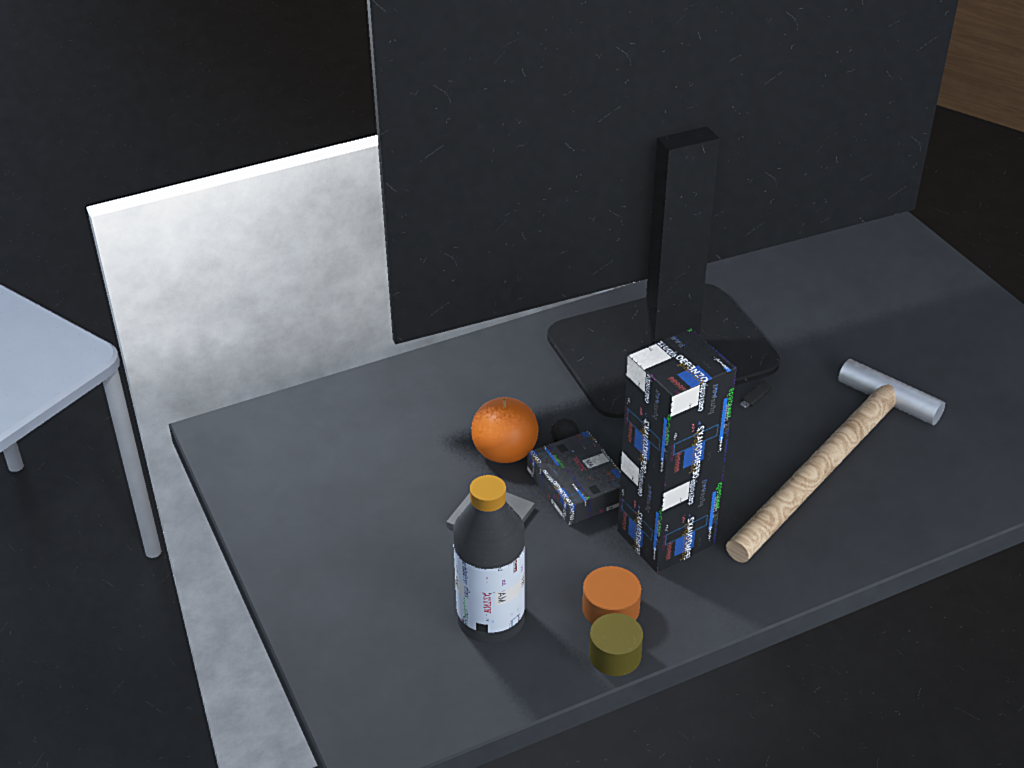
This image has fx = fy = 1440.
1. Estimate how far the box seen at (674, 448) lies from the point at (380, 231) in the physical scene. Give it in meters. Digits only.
0.59
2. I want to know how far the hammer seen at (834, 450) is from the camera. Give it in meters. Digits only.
1.44
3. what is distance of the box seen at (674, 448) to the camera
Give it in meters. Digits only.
1.25
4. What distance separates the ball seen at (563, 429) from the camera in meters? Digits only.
1.46
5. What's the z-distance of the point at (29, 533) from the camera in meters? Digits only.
2.65
